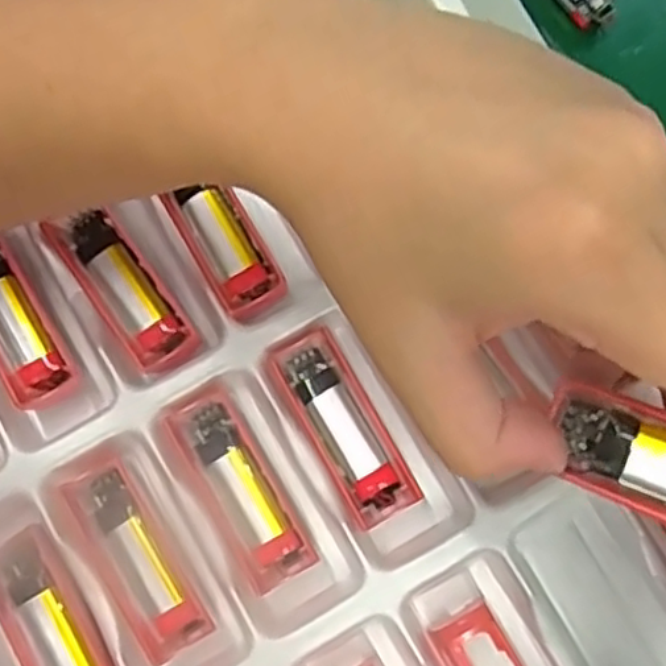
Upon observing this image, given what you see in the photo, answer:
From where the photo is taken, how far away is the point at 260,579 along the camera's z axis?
32.5cm

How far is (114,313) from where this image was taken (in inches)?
13.64

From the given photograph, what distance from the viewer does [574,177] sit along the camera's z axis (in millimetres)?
169

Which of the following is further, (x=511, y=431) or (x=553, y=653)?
(x=553, y=653)

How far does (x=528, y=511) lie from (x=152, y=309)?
0.170 meters

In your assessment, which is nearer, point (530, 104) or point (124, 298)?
point (530, 104)

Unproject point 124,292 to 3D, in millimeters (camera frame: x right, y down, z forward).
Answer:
(-86, -17, 348)

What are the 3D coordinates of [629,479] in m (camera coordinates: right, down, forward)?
(0.079, 0.039, 0.221)

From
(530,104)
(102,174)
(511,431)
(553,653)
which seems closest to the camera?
(530,104)

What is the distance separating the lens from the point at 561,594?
1.125ft

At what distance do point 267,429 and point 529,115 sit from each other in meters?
0.192

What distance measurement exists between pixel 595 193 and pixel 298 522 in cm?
20.5

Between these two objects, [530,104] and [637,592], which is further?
[637,592]

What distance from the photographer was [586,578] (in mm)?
340

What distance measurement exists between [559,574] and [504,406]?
0.524 ft

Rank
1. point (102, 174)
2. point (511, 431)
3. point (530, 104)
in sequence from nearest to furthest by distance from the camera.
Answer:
point (530, 104), point (511, 431), point (102, 174)

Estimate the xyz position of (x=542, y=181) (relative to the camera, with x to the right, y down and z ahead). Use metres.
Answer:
(0.042, -0.031, 0.171)

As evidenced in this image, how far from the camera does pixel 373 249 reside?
195 millimetres

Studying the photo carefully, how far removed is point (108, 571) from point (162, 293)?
112 millimetres

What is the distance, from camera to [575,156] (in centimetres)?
17.2

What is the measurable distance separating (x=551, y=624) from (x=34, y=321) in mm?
240

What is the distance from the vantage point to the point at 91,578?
0.326 metres

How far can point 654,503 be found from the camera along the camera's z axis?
0.221 meters
